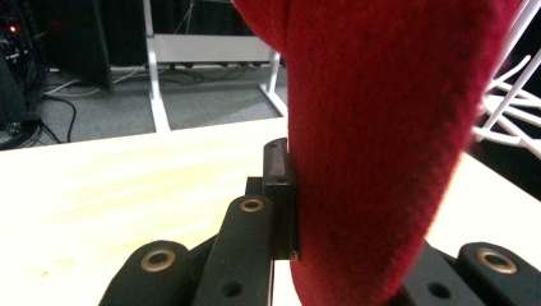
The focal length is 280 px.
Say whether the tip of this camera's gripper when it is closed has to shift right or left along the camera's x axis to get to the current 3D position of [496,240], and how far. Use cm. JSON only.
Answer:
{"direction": "right", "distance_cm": 28.6}

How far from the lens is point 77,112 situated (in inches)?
56.16

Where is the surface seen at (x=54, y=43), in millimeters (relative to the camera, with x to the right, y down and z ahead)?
(-1185, -599, 1509)

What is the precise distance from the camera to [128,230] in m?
0.291

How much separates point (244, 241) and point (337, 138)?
0.101 feet

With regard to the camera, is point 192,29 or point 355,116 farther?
point 192,29

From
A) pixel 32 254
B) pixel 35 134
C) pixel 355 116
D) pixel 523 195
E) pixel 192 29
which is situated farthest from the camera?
pixel 192 29

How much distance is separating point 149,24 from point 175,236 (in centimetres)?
136.0

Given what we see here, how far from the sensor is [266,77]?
217.1 centimetres

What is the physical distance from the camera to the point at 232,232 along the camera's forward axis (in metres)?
0.065

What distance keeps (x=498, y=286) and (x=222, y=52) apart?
1.726 metres

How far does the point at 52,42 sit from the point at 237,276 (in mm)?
1982

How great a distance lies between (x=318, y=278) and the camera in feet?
0.265

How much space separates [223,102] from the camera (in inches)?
68.80

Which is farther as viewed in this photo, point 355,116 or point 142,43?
point 142,43

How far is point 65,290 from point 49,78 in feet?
6.222

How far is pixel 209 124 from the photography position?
1.520 meters

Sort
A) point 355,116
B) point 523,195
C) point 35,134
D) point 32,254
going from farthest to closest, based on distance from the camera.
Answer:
point 35,134, point 523,195, point 32,254, point 355,116

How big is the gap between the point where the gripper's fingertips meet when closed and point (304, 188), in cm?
3.1

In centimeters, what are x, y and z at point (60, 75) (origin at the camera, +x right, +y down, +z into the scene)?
(-128.8, -47.4, 169.0)

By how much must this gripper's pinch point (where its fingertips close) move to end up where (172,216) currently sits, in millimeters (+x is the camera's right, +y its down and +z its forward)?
(-121, 66, 203)

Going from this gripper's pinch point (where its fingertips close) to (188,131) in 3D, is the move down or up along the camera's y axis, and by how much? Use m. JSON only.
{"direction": "up", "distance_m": 0.040}

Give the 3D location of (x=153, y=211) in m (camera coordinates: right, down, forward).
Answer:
(-0.133, 0.067, 0.316)

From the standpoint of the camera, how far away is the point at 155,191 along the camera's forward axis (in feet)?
1.113

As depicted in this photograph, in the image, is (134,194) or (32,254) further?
(134,194)

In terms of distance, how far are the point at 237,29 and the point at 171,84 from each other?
0.564 m

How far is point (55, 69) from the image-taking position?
1678mm
